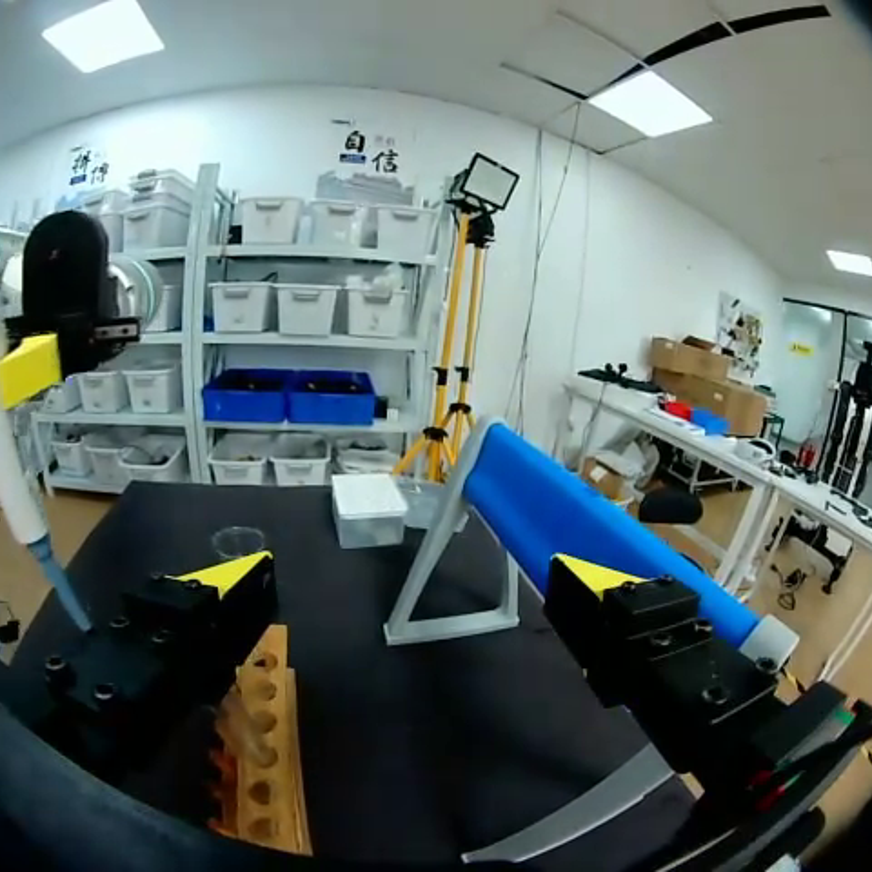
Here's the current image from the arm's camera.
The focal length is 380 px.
**How wide does the hand have to open to take the white box at (367, 511) (cm)?**
11.3 cm

**what depth is the white box at (367, 511) at
Use cm.**
55.5 cm

